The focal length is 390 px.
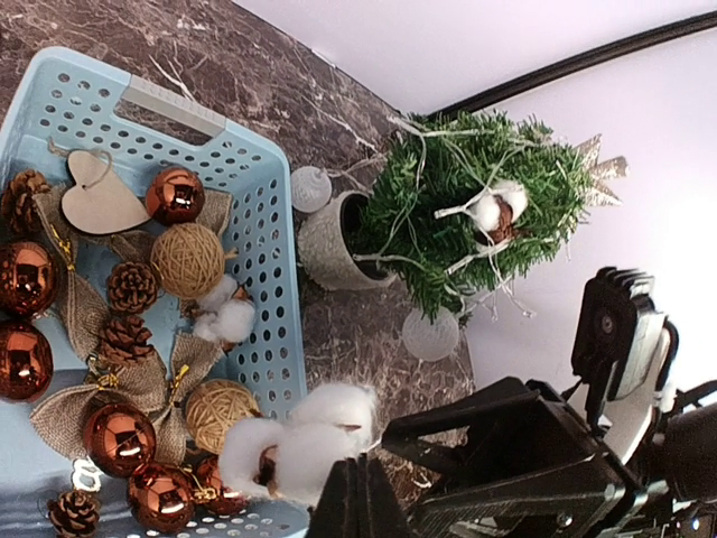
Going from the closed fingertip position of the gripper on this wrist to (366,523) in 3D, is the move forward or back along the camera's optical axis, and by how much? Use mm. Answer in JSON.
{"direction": "back", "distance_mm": 26}

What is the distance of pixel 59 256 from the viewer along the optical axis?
19.2cm

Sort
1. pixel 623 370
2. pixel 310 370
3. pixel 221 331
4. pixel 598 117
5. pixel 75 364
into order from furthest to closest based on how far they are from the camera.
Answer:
1. pixel 598 117
2. pixel 310 370
3. pixel 221 331
4. pixel 75 364
5. pixel 623 370

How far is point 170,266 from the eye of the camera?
23.7 centimetres

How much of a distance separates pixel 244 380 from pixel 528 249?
250 mm

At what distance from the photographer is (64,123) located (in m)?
0.200

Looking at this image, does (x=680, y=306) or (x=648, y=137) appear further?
(x=648, y=137)

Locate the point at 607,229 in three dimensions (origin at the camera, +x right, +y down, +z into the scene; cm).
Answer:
(53.1, -8.4, 66.3)

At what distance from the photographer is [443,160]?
0.287 meters

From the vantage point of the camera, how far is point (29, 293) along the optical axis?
0.526ft

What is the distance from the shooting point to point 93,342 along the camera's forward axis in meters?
0.205

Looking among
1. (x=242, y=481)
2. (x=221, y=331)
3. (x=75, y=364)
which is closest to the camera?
(x=242, y=481)

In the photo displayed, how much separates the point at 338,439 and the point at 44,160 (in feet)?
0.879

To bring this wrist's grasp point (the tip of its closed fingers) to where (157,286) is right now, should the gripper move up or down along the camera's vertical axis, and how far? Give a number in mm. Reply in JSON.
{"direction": "up", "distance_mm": 43}

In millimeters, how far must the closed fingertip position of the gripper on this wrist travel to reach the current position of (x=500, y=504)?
66

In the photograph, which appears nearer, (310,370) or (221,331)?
(221,331)

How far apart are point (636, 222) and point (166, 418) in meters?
0.838

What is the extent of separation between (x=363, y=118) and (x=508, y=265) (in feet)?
1.446

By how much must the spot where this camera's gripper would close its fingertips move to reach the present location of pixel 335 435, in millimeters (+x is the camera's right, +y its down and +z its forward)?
(-6, -9, 6)

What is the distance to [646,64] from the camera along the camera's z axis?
0.594 meters

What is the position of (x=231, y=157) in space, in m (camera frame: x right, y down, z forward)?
(-0.093, -0.089, 0.285)

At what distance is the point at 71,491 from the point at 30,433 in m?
0.042

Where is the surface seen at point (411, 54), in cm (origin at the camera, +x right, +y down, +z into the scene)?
(12.1, -41.4, 65.3)

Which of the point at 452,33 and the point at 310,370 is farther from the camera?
the point at 452,33

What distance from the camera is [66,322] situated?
0.616 feet

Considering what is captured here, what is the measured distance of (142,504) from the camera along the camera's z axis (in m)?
0.179
